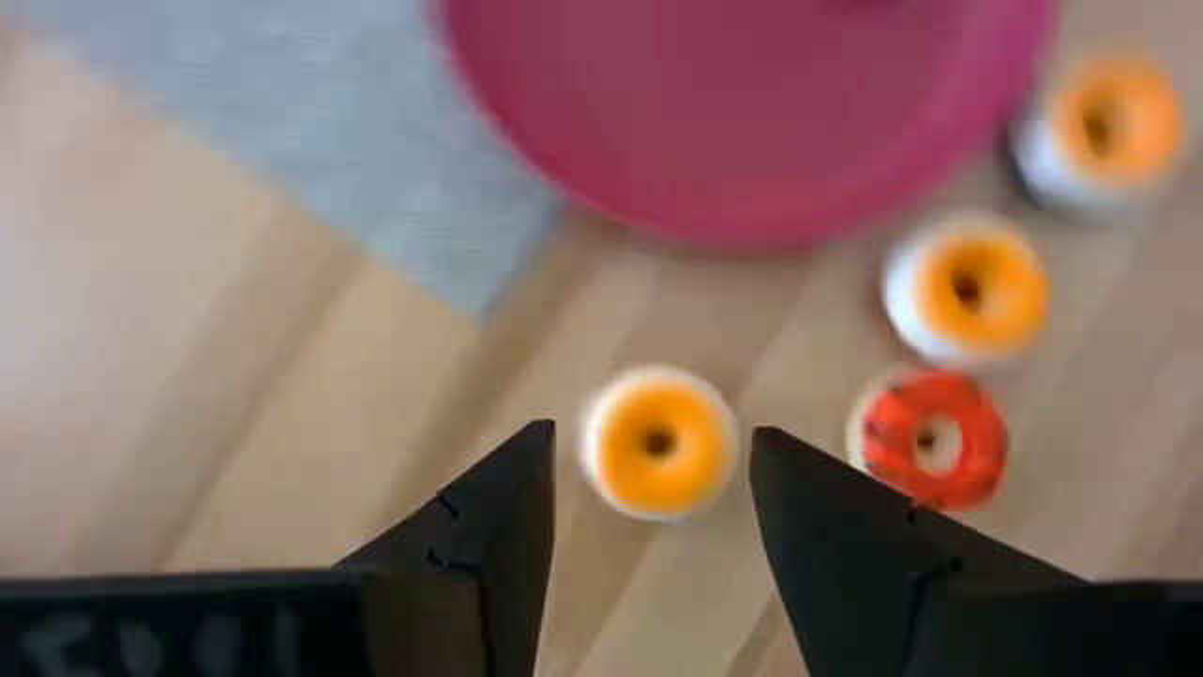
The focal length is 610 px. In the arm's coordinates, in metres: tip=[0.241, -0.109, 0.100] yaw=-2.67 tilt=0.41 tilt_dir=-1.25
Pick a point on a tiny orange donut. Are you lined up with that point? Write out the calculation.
Tiny orange donut: at (656, 442)
Going straight down, the gripper lands at: (615, 414)
Offset right in the image ≈ 0.017 m
Offset up in the image ≈ -0.011 m
Image right, in the arm's axes = (cos(yaw), sin(yaw)) = (cos(-2.67), sin(-2.67)) = (-0.891, -0.454)
Image up, in the arm's axes = (-sin(yaw), cos(yaw)) = (0.454, -0.891)
Move = offset right × image right + offset up × image up = 0.017 × (-0.891, -0.454) + (-0.011) × (0.454, -0.891) = (-0.020, 0.002) m
Goal = tip + move = (0.241, -0.109) + (-0.020, 0.002) = (0.221, -0.107) m
Distance to move = √((-0.020)² + 0.002²) = 0.02010 m
Lined up (within 0.02 m)? 0.02010 ≥ 0.02, so no
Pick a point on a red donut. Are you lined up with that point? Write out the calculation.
Red donut: at (933, 437)
Going straight down, the gripper lands at: (615, 414)
Offset right in the image ≈ 0.123 m
Offset up in the image ≈ -0.009 m
Image right, in the arm's axes = (cos(yaw), sin(yaw)) = (cos(-2.67), sin(-2.67)) = (-0.891, -0.454)
Image up, in the arm's axes = (-sin(yaw), cos(yaw)) = (0.454, -0.891)
Move = offset right × image right + offset up × image up = 0.123 × (-0.891, -0.454) + (-0.009) × (0.454, -0.891) = (-0.114, -0.048) m
Goal = tip + move = (0.241, -0.109) + (-0.114, -0.048) = (0.127, -0.157) m
Distance to move = √((-0.114)² + (-0.048)²) = 0.124 m
Lined up (within 0.02 m)? 0.124 ≥ 0.02, so no
